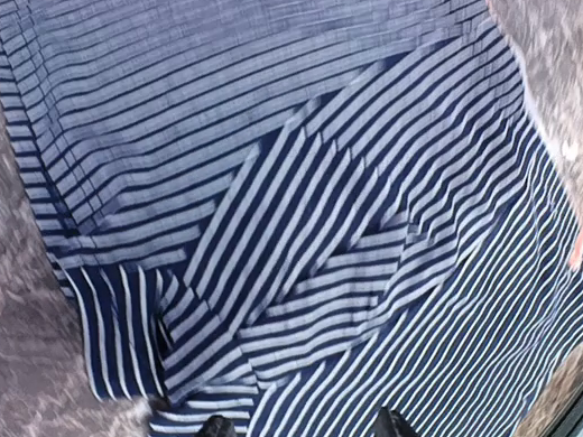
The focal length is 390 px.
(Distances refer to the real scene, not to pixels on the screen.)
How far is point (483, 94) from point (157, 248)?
7.02 inches

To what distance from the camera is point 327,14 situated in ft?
0.52

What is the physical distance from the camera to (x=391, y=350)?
6.62 inches

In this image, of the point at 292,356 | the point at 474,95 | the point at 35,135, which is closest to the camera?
the point at 35,135

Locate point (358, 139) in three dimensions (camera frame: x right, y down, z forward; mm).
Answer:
(29, -34, 161)

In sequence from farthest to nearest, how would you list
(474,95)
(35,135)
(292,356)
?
(474,95)
(292,356)
(35,135)

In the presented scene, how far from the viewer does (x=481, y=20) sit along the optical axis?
0.601 ft

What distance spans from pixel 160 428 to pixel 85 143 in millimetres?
121

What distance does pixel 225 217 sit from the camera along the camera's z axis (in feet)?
0.48

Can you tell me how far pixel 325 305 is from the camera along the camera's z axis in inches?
6.26

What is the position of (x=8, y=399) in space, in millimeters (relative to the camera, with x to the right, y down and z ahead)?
(-123, 77, 122)

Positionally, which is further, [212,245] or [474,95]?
[474,95]

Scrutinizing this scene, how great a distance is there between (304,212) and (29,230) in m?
0.11

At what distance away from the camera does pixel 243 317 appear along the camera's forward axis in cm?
14.9

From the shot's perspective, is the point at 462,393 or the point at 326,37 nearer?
the point at 326,37

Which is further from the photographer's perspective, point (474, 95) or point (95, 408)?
point (474, 95)

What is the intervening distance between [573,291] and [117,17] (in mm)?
307

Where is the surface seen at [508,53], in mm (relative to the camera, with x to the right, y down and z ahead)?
(128, -99, 189)

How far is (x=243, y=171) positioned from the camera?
0.15 metres

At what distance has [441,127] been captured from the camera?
6.84 inches

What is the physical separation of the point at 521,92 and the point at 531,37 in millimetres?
46

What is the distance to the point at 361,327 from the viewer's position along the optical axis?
0.539ft

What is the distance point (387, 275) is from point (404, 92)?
0.277 ft
